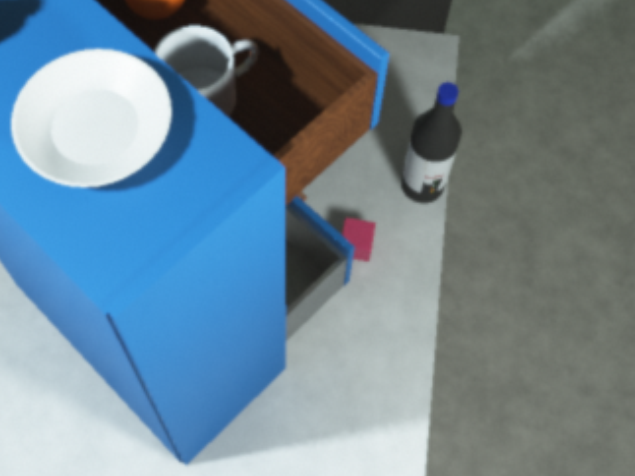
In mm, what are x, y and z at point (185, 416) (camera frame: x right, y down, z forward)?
(-173, 233, 1273)

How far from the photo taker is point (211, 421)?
4.612 feet

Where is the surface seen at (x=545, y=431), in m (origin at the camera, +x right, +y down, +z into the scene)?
(0.559, 0.474, 2.440)

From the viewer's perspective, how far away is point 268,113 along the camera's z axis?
1131 mm

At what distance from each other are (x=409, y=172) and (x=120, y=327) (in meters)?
0.82

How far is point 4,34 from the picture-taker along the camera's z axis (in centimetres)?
97.1

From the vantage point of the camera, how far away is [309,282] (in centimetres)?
158.3

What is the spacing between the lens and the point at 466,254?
2624mm

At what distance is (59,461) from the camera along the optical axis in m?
1.48

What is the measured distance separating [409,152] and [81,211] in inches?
30.40

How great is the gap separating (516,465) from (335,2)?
119.7cm

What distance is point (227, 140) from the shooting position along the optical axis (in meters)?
0.93

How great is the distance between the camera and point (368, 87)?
1028 mm

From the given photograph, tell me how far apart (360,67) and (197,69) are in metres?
0.23

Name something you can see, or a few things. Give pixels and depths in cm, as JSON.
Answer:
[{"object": "plate", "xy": [91, 119], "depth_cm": 92.9}]
